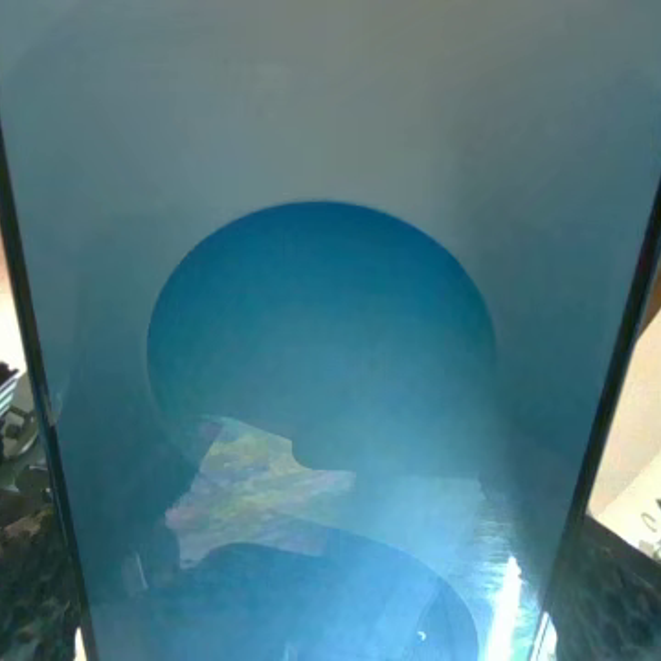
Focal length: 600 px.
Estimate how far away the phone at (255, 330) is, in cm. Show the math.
Real span ≈ 8.0 cm
Edges: (22, 330), (636, 330)
Apparent span = 636 - 22 = 614 px
Depth = focal length · real span / apparent span = 600 · 8.0 / 614 = 7.8 cm
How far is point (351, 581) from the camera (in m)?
0.09
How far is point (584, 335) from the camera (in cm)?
7.7
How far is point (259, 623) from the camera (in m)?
0.10
